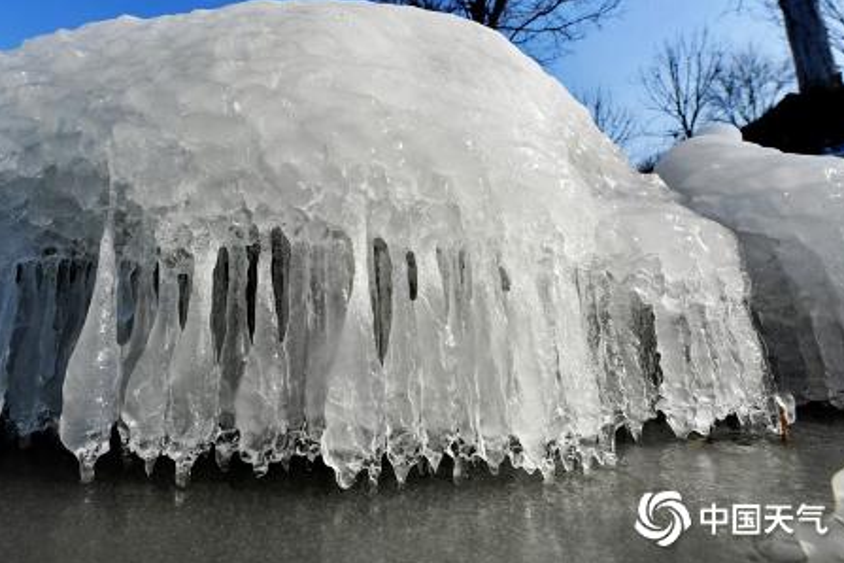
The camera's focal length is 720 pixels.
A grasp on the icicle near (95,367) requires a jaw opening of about 58 millimeters.
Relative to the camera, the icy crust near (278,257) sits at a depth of 930 millimeters.
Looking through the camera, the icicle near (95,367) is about 855 millimeters away.
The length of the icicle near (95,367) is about 314 millimeters.
